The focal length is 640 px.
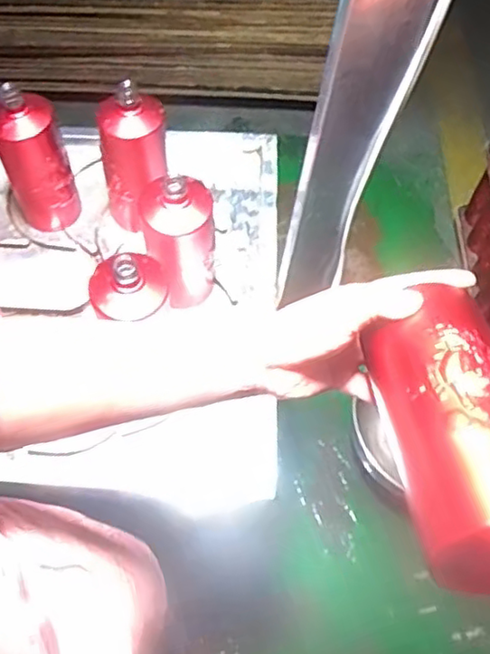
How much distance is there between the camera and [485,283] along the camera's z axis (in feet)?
4.933

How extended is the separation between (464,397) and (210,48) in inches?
59.64

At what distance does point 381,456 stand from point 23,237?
90.7 cm

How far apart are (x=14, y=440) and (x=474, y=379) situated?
0.303 m

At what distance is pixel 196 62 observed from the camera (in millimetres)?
1680

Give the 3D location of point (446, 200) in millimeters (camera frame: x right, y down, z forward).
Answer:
(557, -353, 1809)

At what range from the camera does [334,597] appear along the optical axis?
134.0 cm

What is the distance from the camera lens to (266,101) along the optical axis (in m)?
1.835

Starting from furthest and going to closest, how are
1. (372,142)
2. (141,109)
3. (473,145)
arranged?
(473,145), (141,109), (372,142)

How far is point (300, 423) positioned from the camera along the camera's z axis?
147.3 centimetres

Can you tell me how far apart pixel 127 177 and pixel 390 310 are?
479mm

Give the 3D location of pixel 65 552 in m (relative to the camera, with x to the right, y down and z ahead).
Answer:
(-0.165, 0.206, 0.578)

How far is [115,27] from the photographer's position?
160.4cm

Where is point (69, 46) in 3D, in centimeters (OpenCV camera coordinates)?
(-46.8, -74.7, 165.0)

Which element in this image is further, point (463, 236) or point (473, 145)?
point (473, 145)

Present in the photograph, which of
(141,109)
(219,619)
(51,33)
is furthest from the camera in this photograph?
(51,33)

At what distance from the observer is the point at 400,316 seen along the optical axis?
418 mm

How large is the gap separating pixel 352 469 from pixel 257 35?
3.614 ft

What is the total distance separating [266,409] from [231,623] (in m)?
0.777

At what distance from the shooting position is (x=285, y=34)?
64.46 inches

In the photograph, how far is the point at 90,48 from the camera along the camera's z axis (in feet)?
5.430

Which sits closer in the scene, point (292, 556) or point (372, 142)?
point (372, 142)

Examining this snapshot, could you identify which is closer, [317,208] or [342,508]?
[317,208]
